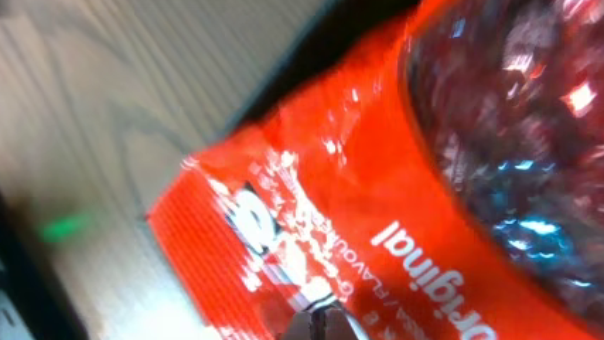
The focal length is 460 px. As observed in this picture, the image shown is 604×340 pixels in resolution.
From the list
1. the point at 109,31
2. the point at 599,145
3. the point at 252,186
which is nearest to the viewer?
the point at 599,145

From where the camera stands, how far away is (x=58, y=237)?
13.34 inches

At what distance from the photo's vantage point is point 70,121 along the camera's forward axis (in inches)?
12.00

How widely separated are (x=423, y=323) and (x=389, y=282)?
0.037 feet

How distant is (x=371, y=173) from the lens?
0.101 m

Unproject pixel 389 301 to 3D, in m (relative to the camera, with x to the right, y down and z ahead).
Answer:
(0.020, 0.029, 0.102)

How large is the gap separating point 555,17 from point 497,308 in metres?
0.058

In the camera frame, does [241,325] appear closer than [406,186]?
No

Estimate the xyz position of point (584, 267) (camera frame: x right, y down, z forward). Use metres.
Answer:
(0.055, 0.019, 0.088)

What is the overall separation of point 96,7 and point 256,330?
0.226 meters

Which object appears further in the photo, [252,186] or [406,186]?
[252,186]

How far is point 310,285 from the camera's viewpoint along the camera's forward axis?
4.50 inches

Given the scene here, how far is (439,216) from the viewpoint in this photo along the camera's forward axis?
0.314ft

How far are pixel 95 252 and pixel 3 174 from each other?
0.120 m

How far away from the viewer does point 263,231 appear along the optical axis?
0.119m

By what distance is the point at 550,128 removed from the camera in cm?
8.7

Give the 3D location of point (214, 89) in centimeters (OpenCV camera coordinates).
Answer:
(-4.4, -4.0, 23.3)

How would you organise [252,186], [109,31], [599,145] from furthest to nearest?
[109,31] → [252,186] → [599,145]

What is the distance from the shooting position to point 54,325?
13.56 inches

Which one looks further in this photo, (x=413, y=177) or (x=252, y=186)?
(x=252, y=186)

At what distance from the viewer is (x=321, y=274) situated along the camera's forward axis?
0.111 metres
